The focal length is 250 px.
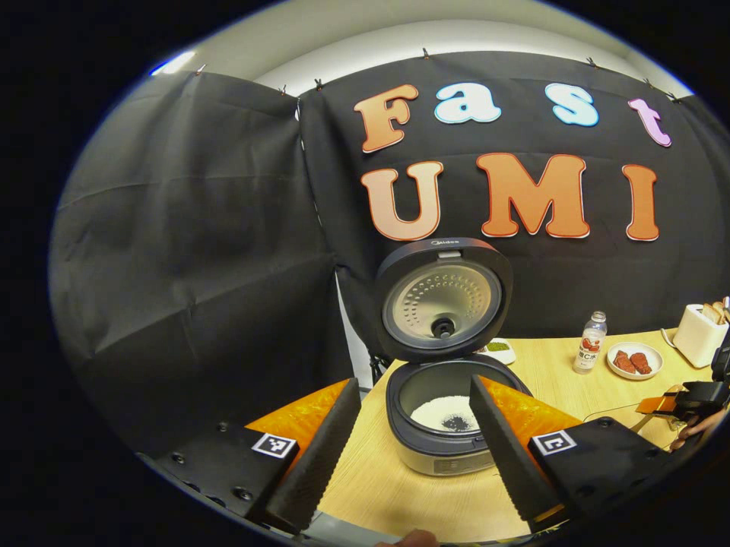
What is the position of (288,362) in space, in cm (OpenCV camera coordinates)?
(-31.6, 39.1, 87.0)

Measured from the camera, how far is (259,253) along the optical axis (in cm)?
76.6

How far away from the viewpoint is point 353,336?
1.26m

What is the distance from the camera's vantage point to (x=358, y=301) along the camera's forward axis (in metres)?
1.16

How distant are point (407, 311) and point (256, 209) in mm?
669

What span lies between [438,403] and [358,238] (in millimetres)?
820

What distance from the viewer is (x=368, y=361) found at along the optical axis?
51.98 inches

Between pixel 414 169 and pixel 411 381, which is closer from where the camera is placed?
pixel 411 381

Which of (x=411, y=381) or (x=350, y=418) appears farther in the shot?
(x=411, y=381)

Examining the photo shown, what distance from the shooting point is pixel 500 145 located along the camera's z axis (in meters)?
0.57

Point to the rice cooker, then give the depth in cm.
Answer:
(446, 425), 34.7 cm

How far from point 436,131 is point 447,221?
14.90 inches

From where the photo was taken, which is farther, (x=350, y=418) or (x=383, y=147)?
(x=383, y=147)

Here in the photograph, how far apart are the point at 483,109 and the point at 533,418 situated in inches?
35.68

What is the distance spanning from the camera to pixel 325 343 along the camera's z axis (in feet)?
3.68

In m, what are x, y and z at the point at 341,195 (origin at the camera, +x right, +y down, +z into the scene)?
(-0.116, -0.387, 1.022)

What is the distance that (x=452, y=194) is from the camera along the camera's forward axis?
2.379 ft

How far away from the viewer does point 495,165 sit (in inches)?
23.88
